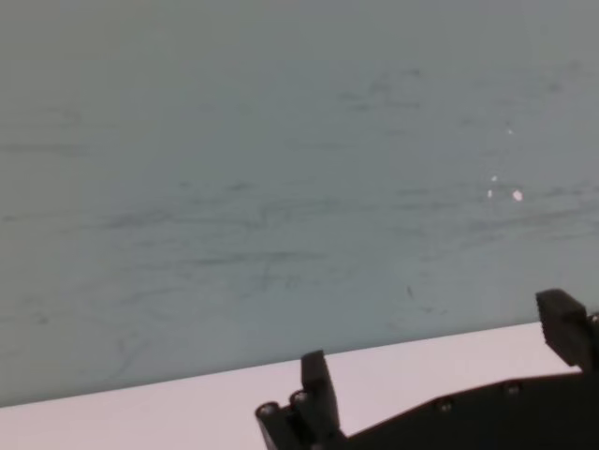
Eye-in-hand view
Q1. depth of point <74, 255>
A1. 46.7 centimetres

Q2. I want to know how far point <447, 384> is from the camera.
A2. 44.1 centimetres

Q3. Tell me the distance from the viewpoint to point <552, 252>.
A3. 53.2 centimetres

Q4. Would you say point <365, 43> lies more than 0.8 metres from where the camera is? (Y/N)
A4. N

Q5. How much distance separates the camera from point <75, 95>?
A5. 44.0 centimetres

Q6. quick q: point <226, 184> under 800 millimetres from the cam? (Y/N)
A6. Y

